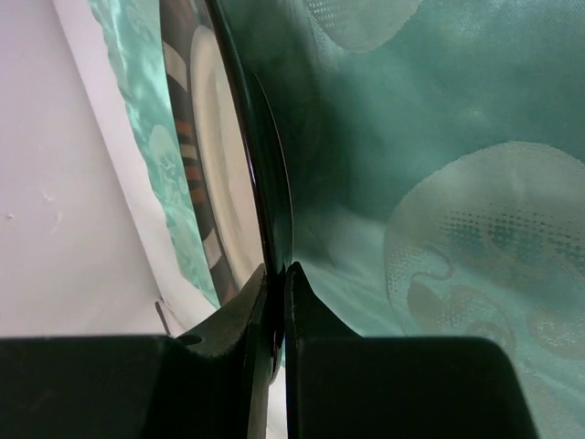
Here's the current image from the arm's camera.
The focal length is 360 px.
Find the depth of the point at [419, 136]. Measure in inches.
Close to 5.0 in.
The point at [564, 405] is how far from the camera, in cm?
12.2 cm or so.
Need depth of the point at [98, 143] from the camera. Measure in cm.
Roughly 64.8 cm from the viewpoint.
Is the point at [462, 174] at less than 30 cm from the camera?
Yes
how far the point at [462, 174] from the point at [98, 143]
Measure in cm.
I get 68.1 cm.
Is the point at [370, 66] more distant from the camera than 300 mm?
No
